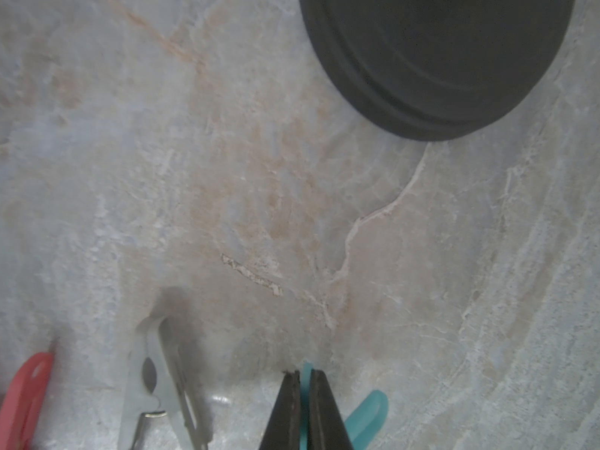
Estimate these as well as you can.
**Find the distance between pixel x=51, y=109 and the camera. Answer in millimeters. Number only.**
88

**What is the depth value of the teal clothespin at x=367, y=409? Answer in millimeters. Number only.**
110

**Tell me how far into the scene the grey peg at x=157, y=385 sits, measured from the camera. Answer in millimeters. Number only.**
89

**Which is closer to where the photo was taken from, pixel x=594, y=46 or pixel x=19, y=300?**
pixel x=19, y=300

